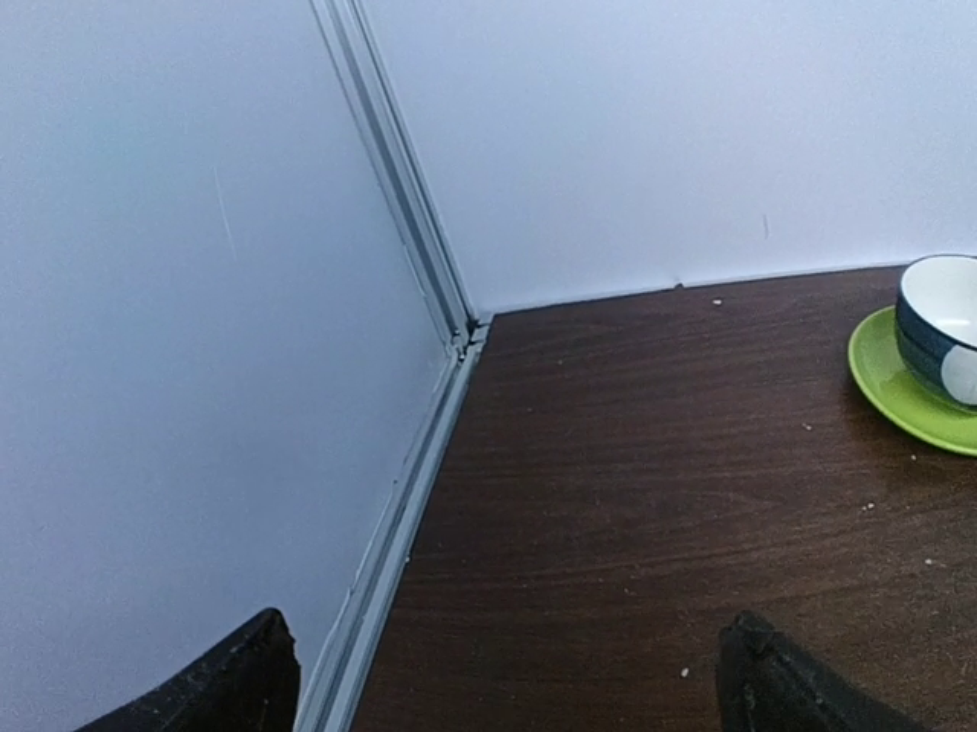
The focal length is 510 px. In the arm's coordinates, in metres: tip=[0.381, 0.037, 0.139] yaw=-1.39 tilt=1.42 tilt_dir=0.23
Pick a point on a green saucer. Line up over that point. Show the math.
Green saucer: at (890, 388)
Spot straight below the gripper: below the picture
Error right in the picture ~ 0.210 m
Error up in the picture ~ 0.161 m
Picture right, in the arm's axes = (cos(yaw), sin(yaw)) = (cos(-1.39), sin(-1.39)) = (0.180, -0.984)
Picture up, in the arm's axes = (-sin(yaw), cos(yaw)) = (0.984, 0.180)
Move = error right * picture right + error up * picture up = 0.210 * (0.180, -0.984) + 0.161 * (0.984, 0.180) = (0.196, -0.178) m
Target = tip + move = (0.381, 0.037) + (0.196, -0.178) = (0.577, -0.141) m
Length of the move = sqrt(0.196**2 + (-0.178)**2) = 0.265 m
Lined up before moving (within 0.02 m)? 0.265 >= 0.02, so no
